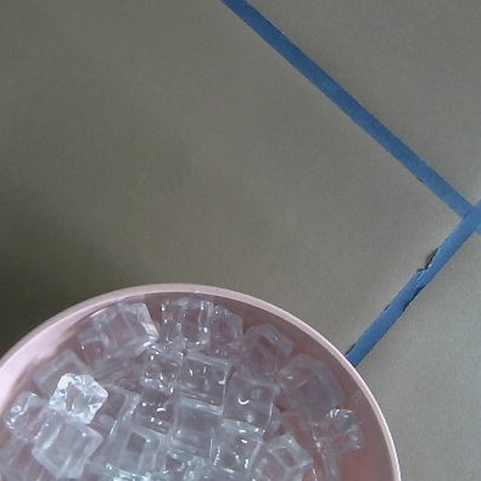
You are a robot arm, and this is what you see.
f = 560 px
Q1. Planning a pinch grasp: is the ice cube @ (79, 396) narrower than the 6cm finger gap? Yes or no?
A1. Yes.

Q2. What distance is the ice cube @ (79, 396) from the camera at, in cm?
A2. 27.7cm.

